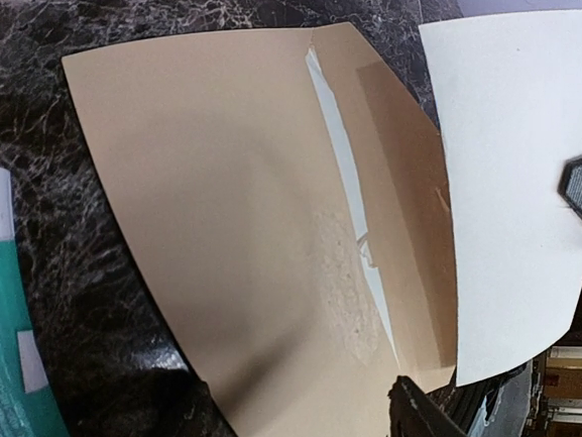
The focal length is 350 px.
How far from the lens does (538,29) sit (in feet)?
0.307

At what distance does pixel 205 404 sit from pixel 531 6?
1.953ft

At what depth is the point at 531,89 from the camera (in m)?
0.103

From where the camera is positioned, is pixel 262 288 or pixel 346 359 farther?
pixel 346 359

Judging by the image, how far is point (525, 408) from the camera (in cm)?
56.1

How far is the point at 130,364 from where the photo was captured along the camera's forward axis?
0.269 ft

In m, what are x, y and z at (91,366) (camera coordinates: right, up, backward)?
(-0.052, -0.039, -0.074)

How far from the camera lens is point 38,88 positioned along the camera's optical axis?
0.069 metres

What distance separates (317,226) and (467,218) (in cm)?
6.0

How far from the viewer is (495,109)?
0.348 feet

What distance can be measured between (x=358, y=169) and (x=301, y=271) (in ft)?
0.191

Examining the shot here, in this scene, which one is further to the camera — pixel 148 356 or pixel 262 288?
pixel 262 288

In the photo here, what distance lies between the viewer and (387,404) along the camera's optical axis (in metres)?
0.160

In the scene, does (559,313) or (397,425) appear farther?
(559,313)

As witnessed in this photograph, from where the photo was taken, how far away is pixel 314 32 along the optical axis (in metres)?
0.145

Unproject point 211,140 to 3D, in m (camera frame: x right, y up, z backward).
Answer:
(-0.025, 0.024, -0.105)

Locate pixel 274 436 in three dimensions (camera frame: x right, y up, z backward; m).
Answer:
(-0.006, -0.081, -0.111)

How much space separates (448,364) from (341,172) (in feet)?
0.532

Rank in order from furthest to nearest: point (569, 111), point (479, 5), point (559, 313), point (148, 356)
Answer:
point (479, 5)
point (559, 313)
point (569, 111)
point (148, 356)

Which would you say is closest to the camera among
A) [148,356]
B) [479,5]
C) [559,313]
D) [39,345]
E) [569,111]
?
[39,345]

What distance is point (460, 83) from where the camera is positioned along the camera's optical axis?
103 millimetres

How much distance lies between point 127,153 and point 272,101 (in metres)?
0.059
